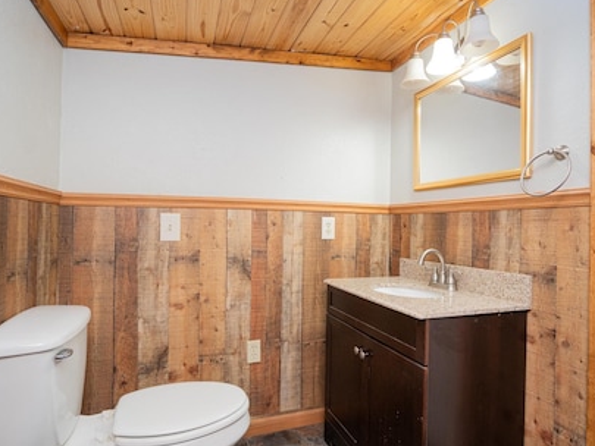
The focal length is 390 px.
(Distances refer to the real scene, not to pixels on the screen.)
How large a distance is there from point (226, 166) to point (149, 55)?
683 millimetres

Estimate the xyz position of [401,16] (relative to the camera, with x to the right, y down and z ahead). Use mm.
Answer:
(492, -963, 1775)

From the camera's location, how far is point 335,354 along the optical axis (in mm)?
1875

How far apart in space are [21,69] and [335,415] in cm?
196

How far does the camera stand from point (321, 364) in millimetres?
2208

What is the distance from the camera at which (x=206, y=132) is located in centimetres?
211

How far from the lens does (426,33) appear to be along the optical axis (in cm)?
188

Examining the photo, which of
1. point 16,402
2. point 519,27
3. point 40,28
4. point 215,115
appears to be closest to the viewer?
point 16,402

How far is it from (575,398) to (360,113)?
1721mm

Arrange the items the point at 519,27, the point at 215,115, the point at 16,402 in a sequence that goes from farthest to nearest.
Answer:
the point at 215,115 > the point at 519,27 > the point at 16,402

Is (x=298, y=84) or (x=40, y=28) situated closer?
(x=40, y=28)

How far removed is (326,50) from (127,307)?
1.73 metres

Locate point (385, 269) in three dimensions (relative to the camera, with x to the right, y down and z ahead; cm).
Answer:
(53, 28, 228)

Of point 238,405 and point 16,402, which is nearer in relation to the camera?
point 16,402

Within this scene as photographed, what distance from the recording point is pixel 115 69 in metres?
2.02

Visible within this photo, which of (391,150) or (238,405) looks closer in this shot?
(238,405)

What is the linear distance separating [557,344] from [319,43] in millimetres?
1771

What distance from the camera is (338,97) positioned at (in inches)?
88.8

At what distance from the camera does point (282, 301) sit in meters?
2.16

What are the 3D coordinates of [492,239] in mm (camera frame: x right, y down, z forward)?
(780, 67, 1489)

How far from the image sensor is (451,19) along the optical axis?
170 centimetres

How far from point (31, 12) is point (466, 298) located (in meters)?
2.02

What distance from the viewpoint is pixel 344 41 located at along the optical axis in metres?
2.06
